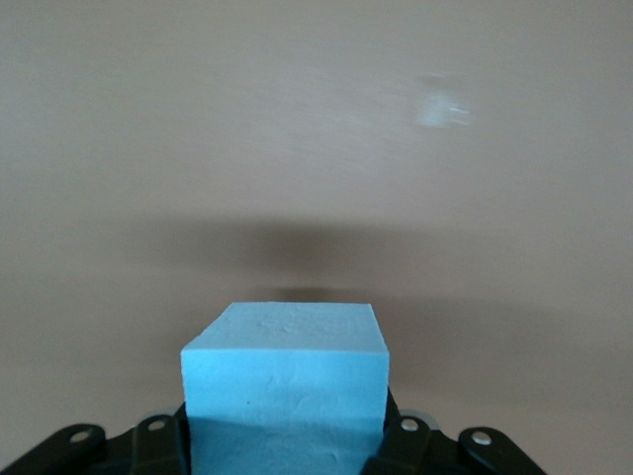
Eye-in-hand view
| blue block pixel | [285, 381] |
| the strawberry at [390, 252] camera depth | Not in this picture. |
| the spot at [244, 123] distance from viewpoint | 21.7 cm. |
